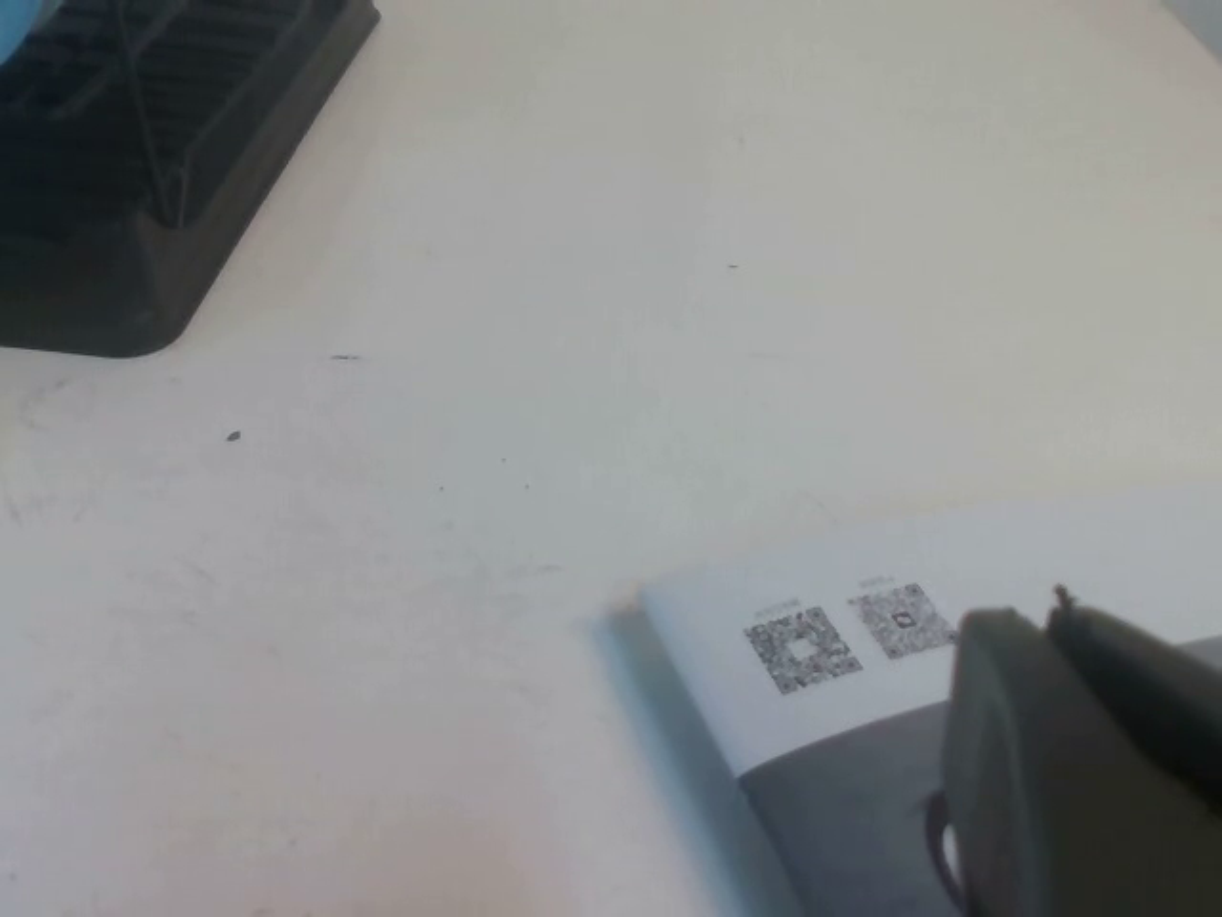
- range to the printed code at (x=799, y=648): 261 millimetres
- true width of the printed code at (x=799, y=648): 19 millimetres
